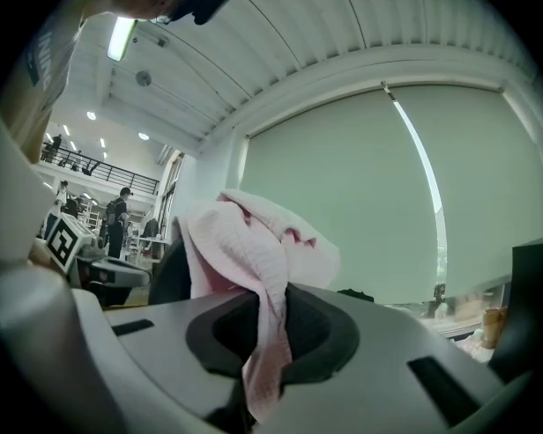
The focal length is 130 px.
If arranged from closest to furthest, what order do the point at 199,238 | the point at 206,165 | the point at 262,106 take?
the point at 199,238
the point at 262,106
the point at 206,165

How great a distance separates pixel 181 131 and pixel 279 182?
227.2 centimetres

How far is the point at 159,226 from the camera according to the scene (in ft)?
15.063

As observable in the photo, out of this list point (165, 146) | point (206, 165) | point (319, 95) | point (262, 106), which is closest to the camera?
point (319, 95)

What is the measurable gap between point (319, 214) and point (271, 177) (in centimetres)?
65.7

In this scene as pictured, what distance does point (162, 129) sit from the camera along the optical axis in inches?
67.42

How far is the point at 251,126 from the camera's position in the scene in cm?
160.6

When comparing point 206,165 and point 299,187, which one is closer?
point 299,187

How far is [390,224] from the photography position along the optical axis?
68.3 cm

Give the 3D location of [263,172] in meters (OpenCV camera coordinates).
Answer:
(-0.095, -0.501, 1.442)

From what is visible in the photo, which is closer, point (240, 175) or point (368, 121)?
point (368, 121)

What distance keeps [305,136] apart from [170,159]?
7.153 m

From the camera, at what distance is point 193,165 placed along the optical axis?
7.887ft

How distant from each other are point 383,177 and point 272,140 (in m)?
1.228

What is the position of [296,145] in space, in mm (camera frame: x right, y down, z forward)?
(251, -725, 1242)

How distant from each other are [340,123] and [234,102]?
1.460 m

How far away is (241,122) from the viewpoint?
1626 mm

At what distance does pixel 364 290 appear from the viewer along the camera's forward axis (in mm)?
698

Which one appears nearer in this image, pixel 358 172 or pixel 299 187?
pixel 358 172

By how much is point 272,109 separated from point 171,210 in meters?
3.075

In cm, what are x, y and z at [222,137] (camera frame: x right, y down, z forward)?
(-77.8, -125.0, 186.5)

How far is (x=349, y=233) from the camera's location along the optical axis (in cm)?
83.7

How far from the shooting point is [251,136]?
1.724 metres
